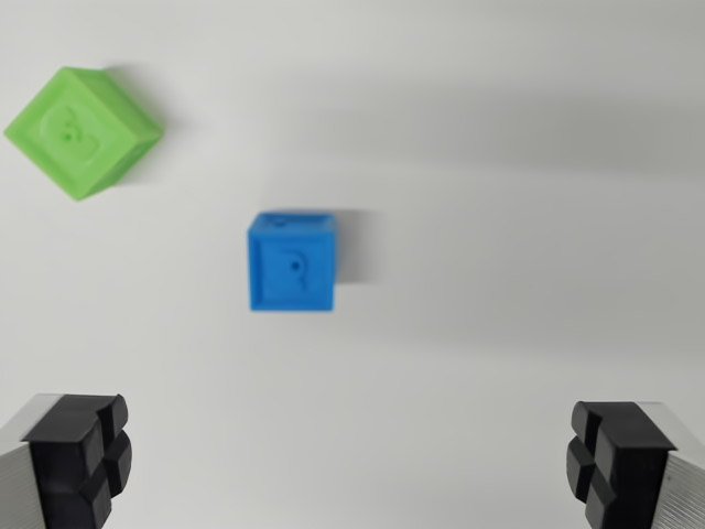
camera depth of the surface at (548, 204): 0.39 m
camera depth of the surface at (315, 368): 0.42 m
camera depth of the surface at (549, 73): 0.37 m
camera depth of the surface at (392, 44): 0.36 m
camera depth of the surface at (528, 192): 0.39 m
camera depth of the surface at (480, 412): 0.44 m
